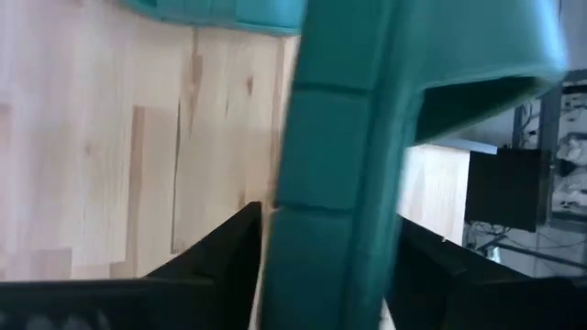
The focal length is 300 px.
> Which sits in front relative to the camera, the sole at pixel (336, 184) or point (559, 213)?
The sole at pixel (336, 184)
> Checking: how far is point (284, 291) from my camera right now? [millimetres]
68 mm
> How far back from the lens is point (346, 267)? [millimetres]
66 mm
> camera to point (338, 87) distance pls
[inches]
2.7 in
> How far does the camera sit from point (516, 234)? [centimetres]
273.2 cm
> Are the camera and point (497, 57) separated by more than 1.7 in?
Yes
